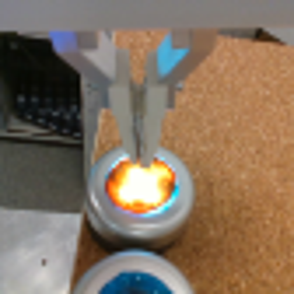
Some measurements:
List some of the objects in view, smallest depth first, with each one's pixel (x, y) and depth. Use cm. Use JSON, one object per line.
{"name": "silver metal can", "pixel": [124, 271], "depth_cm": 18.9}
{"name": "silver metal can", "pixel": [159, 229], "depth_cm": 21.0}

